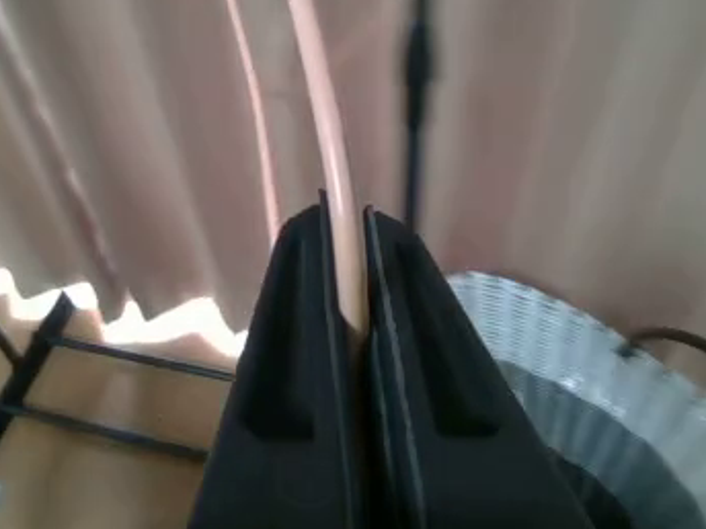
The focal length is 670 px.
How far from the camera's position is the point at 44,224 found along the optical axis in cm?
110.8

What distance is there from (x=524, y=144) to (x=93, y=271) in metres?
0.817

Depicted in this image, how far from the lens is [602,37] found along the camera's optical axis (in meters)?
0.770

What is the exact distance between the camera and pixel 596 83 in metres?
0.819

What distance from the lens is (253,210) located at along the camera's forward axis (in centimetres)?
104.2

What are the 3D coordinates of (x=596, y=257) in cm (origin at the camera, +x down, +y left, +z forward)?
(-1.2, -37.7, 107.4)

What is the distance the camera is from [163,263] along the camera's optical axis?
3.898 feet

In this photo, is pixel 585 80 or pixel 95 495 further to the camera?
pixel 95 495

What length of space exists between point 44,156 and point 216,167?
0.284m

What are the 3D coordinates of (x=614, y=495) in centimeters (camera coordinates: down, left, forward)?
(29.0, -32.6, 86.3)

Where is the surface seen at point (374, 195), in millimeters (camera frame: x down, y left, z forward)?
(-104, -29, 1005)

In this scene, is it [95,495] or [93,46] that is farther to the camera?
[95,495]

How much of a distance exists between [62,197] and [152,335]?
324 millimetres

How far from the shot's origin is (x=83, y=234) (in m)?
1.153

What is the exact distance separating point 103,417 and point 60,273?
0.935 ft

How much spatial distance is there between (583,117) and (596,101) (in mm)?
28

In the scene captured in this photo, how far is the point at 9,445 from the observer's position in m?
1.130

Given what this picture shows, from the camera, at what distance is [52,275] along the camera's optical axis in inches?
48.20

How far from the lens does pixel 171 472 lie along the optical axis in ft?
3.614

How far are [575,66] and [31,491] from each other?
3.463 feet
